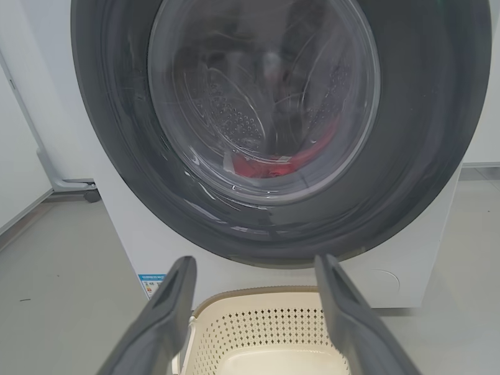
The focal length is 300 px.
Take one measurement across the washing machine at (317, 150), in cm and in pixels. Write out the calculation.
Actual size ≈ 51.2 cm
Edge pixels: (84, 150), (465, 150)
Size in the image = 465 − 84 = 381 px
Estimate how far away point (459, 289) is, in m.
0.68
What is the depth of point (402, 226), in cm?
38.0
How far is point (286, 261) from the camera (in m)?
0.45
